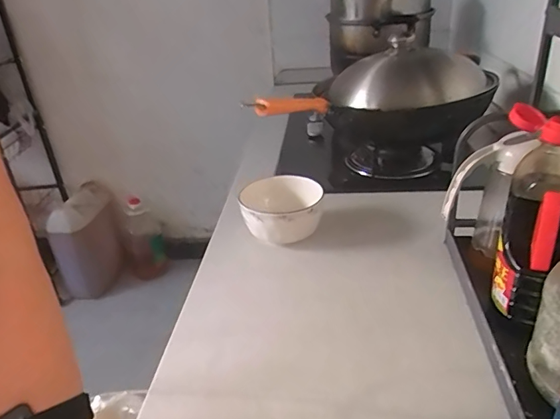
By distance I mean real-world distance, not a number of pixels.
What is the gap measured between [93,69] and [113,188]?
49.5 cm

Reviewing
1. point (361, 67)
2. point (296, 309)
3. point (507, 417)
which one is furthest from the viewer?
point (361, 67)

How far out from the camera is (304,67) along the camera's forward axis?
4.733 ft

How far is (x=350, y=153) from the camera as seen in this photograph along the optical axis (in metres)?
0.96

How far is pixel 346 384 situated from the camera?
489mm

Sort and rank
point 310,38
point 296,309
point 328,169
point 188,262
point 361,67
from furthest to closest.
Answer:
point 188,262, point 310,38, point 328,169, point 361,67, point 296,309

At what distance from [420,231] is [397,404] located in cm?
33.1

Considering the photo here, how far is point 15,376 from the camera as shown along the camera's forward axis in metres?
0.30

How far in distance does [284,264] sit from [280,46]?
1.03 meters

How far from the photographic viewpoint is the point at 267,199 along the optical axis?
722mm

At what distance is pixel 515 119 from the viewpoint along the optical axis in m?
0.48

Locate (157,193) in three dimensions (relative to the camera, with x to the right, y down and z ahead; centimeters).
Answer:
(-51.0, -6.8, 193.2)

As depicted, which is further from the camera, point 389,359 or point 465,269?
point 465,269

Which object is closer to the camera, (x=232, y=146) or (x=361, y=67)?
(x=361, y=67)

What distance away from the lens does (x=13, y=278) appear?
0.961ft

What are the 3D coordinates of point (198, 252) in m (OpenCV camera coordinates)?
(-0.345, 0.185, 1.972)

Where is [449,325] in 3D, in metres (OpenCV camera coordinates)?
(0.200, 0.136, 0.546)

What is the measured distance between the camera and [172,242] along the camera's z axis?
197.4cm

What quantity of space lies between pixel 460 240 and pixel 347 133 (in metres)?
0.27

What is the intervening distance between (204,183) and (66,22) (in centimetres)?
75.0

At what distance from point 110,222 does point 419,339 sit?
156.8cm

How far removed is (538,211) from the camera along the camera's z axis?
0.48m

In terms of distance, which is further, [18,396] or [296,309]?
[296,309]
